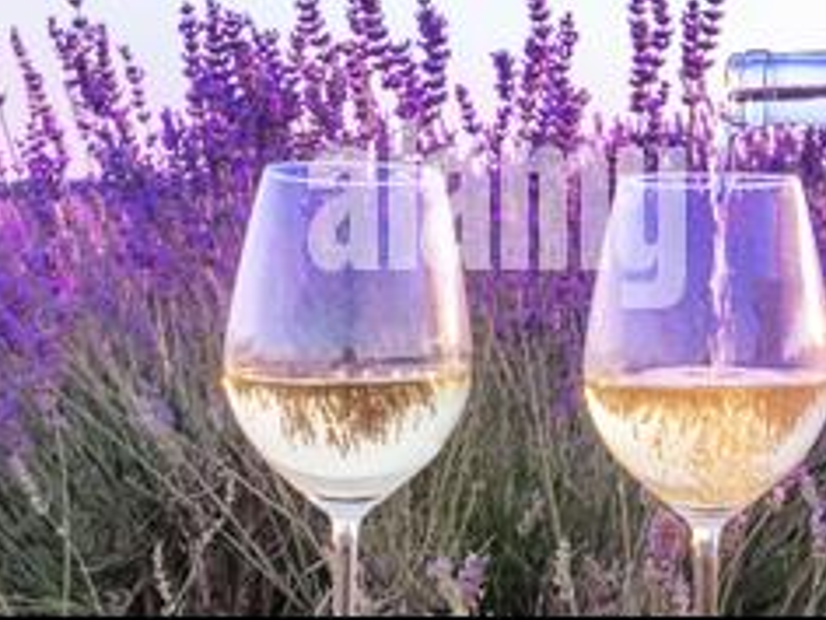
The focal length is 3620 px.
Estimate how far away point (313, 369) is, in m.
1.12
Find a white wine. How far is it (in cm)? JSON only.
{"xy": [712, 429], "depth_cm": 112.1}
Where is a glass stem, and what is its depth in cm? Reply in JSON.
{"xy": [344, 558], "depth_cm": 113.9}
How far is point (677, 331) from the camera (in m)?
1.12
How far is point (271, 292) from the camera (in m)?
1.12
